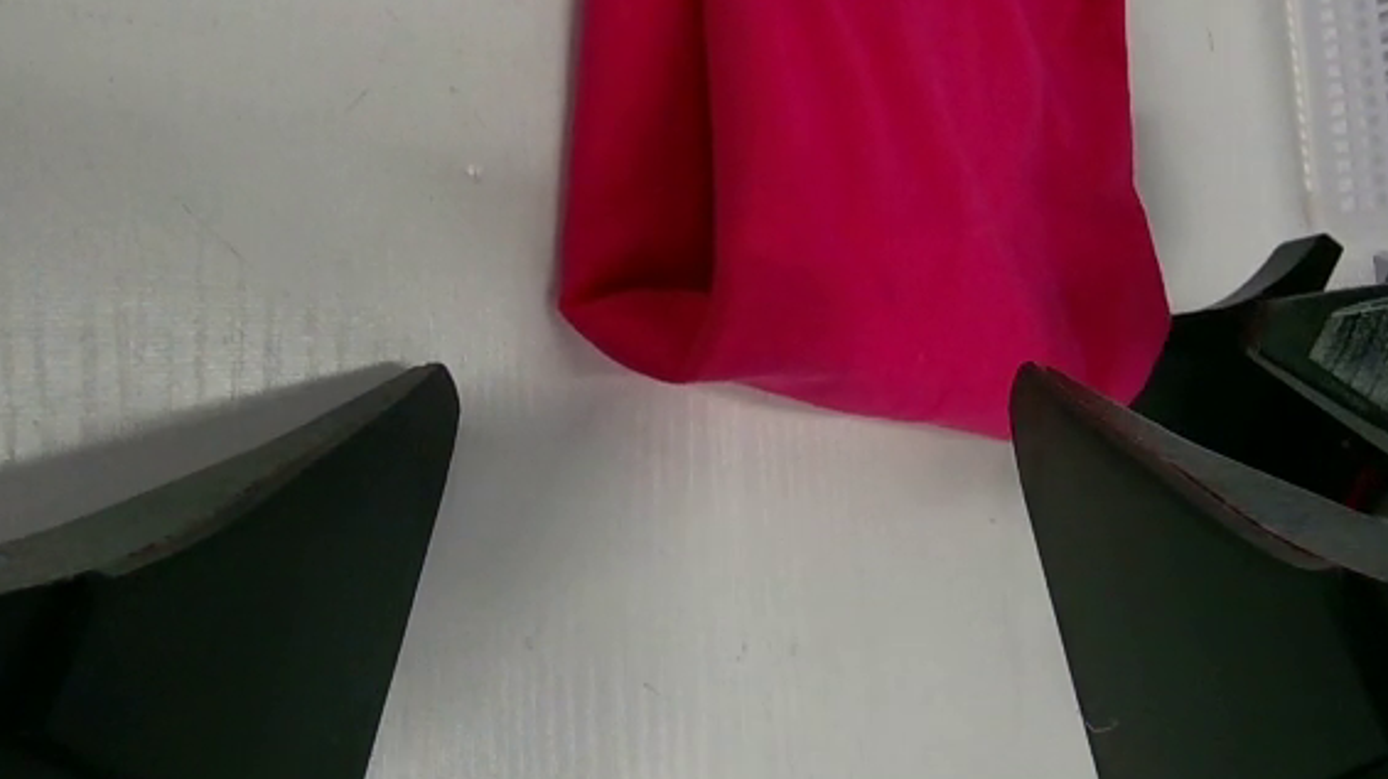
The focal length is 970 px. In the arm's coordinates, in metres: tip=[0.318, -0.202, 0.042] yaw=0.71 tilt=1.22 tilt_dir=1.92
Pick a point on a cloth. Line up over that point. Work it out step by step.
Cloth: pixel (856, 190)
Going straight down, the gripper lands at: (600, 398)
Gap right in the image ≈ 0.037 m
Gap up in the image ≈ 0.040 m
Image right, in the arm's axes = (cos(yaw), sin(yaw)) = (cos(0.71), sin(0.71)) = (0.758, 0.652)
Image up, in the arm's axes = (-sin(yaw), cos(yaw)) = (-0.652, 0.758)
Move = gap right × image right + gap up × image up = 0.037 × (0.758, 0.652) + 0.040 × (-0.652, 0.758) = (0.002, 0.054) m
New position = tip + move = (0.318, -0.202) + (0.002, 0.054) = (0.320, -0.148) m
Distance to move = √(0.002² + 0.054²) = 0.054 m
Lined up before the move (within 0.02 m)? 0.054 ≥ 0.02, so no
